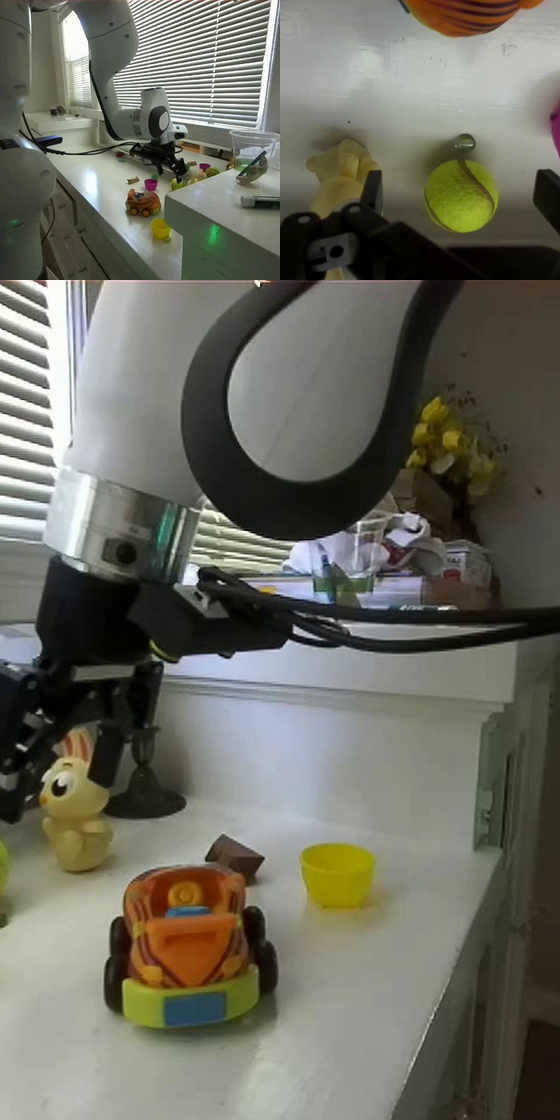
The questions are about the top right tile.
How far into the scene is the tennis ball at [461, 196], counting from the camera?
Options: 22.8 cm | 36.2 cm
22.8 cm
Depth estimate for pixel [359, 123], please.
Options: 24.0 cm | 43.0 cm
24.0 cm
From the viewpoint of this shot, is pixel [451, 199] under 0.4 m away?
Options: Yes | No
Yes
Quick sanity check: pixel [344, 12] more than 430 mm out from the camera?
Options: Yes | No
No
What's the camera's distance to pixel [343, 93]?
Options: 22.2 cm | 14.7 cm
22.2 cm
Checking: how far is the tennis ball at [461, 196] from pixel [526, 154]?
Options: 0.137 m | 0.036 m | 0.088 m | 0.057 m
0.088 m
